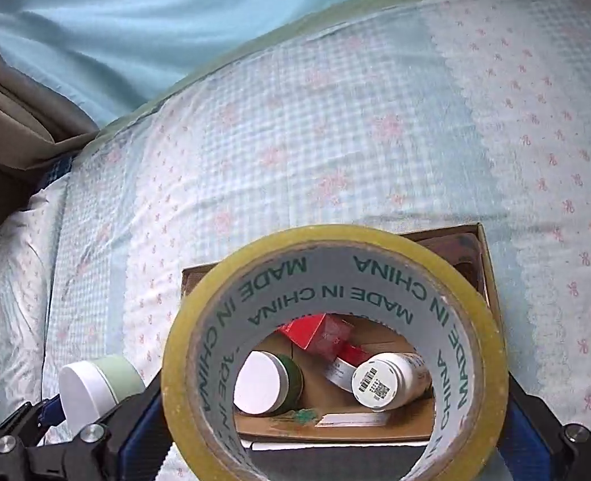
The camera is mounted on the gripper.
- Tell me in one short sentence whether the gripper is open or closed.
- The gripper looks open, with its jaws spread wide apart.
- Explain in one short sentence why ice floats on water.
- Ice floats because it is less dense than liquid water.
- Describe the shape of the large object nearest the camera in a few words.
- A round, hollow ring
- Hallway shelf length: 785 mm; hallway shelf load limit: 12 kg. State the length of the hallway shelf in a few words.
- 785 mm
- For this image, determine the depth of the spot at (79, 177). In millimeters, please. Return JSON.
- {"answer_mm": 825}
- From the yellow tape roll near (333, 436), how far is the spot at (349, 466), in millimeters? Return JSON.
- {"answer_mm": 108}
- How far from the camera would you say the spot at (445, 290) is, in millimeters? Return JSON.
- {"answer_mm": 94}
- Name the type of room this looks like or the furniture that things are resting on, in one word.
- Bed
